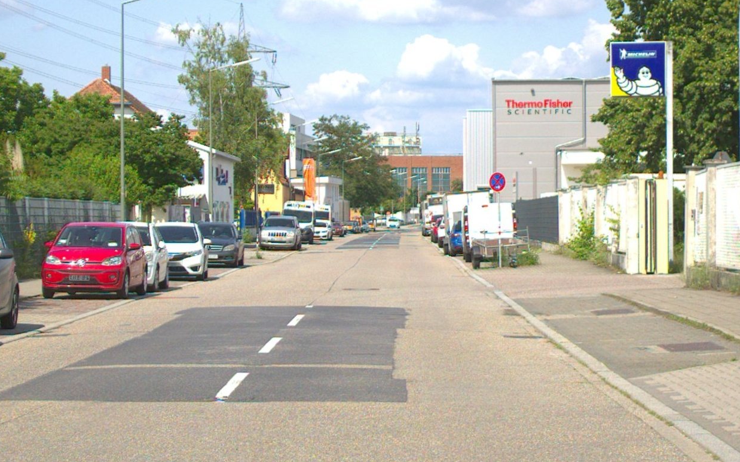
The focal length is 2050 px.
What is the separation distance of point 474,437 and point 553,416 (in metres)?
1.64

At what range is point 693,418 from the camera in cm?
1538

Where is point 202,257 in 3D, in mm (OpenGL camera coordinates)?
(-4298, -679, -52545)

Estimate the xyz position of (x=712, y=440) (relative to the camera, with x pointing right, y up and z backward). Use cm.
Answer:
(231, -141, -1384)

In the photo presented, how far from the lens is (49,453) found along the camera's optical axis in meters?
12.9

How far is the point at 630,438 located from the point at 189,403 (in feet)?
13.0

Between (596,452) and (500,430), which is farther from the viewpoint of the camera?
(500,430)

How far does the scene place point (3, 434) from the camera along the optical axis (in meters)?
14.0

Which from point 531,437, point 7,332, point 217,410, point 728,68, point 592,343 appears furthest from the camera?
point 728,68

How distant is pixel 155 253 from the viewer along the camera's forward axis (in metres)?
40.4

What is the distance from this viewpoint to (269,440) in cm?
1358

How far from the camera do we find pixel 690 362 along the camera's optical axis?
20959mm

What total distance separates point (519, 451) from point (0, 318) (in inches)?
600

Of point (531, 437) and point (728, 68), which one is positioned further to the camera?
point (728, 68)

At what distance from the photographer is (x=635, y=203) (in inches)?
2258

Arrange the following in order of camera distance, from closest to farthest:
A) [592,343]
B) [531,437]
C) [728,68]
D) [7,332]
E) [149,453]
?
1. [149,453]
2. [531,437]
3. [592,343]
4. [7,332]
5. [728,68]

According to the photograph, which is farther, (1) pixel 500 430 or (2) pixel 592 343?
(2) pixel 592 343

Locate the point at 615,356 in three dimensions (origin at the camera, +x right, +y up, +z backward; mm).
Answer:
(2715, -1372, -22628)

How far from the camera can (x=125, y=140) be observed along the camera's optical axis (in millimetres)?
79269

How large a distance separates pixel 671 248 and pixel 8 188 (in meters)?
17.8

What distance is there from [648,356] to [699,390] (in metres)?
4.52

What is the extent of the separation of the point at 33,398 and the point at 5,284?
1064 centimetres

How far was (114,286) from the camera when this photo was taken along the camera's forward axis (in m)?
38.9
